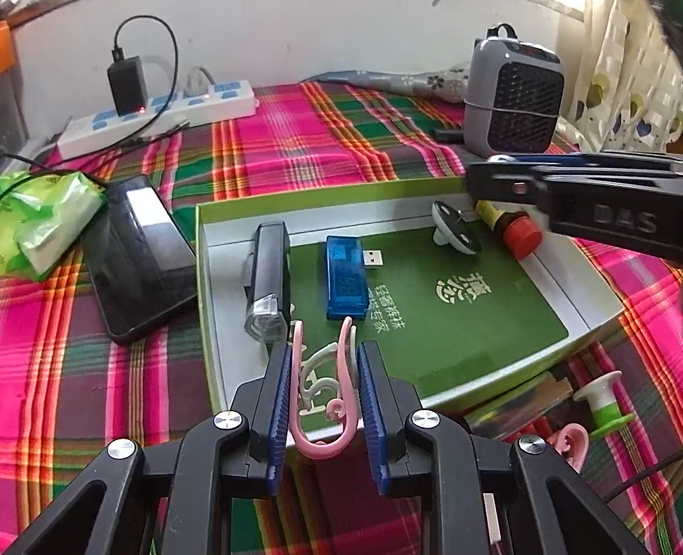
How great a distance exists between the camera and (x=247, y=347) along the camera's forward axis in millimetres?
174

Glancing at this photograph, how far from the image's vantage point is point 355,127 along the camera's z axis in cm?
36.8

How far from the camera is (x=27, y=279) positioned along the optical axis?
18.5 cm

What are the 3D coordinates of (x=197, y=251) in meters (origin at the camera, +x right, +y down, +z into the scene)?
(-0.072, -0.013, 0.167)

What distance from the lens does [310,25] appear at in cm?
41.7

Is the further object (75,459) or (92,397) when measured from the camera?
(92,397)

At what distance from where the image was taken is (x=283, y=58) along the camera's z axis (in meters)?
0.45

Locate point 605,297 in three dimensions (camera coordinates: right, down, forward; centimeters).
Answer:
(17.7, 1.6, 18.7)

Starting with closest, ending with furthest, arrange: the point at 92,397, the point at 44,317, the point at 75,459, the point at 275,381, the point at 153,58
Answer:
1. the point at 275,381
2. the point at 75,459
3. the point at 92,397
4. the point at 44,317
5. the point at 153,58

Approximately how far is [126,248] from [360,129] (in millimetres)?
272

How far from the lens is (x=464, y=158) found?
32.8 cm

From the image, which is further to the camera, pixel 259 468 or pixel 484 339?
pixel 484 339

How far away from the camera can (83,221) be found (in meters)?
0.21

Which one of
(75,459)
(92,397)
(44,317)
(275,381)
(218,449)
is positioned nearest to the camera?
(218,449)

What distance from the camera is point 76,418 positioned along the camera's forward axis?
142mm

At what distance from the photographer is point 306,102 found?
1.355ft

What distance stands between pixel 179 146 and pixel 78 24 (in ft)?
0.98

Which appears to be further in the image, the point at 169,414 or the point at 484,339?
the point at 484,339

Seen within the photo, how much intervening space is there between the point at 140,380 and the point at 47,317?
0.10 metres

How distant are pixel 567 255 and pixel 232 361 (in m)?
0.23

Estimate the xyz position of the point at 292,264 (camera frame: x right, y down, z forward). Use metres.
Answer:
(-0.030, -0.008, 0.215)

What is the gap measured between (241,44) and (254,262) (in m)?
0.41
